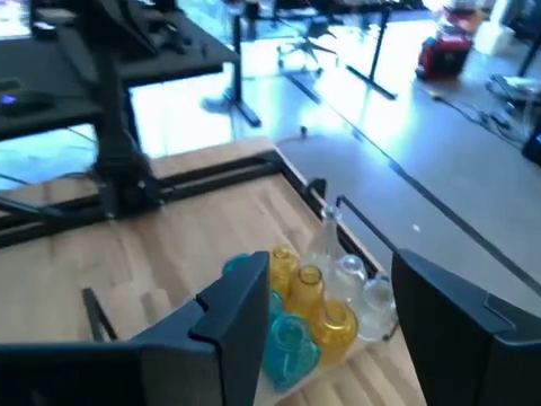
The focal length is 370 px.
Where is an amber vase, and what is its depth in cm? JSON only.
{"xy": [304, 300], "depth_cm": 53.2}
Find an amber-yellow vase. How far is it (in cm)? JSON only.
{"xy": [334, 326], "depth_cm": 49.2}
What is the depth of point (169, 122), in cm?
269.9
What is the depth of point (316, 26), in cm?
343.5
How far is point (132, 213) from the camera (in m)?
0.81
